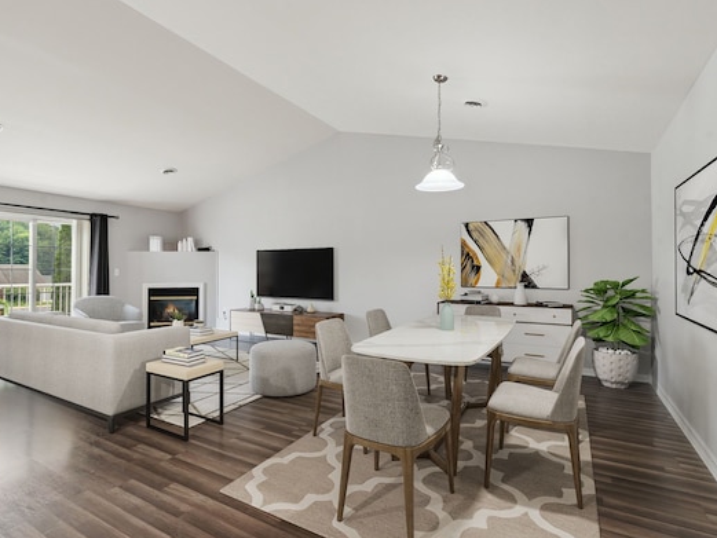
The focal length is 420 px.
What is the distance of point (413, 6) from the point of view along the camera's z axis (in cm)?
234

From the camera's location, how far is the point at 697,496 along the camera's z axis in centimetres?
242

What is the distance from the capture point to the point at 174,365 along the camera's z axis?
3150 mm

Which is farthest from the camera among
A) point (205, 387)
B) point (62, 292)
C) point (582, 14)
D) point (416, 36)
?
point (62, 292)

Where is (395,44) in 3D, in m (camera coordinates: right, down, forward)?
(0.24, -1.49, 2.84)

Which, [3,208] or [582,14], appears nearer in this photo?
[582,14]

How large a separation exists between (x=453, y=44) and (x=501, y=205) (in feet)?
9.61

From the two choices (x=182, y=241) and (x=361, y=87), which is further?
(x=182, y=241)

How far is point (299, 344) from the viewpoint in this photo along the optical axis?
4.24 metres

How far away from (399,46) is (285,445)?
9.29 feet

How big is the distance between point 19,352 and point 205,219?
430 cm

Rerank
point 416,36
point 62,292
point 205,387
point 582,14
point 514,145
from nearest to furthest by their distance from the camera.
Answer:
point 582,14 < point 416,36 < point 205,387 < point 514,145 < point 62,292

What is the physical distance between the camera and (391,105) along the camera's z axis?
13.9ft

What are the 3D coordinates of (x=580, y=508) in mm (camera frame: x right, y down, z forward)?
(1131, 1232, 2257)

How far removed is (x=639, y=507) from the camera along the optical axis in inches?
90.7

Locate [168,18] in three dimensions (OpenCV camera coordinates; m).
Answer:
(-1.36, -1.79, 2.95)

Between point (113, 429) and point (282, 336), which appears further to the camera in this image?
point (282, 336)

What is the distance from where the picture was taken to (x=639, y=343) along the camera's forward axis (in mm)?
4188

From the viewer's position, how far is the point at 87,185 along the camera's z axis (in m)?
5.99

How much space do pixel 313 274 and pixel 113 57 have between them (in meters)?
3.86

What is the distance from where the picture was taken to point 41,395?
149 inches

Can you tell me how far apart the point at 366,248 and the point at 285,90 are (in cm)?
259

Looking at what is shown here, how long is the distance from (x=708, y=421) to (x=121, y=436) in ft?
13.0
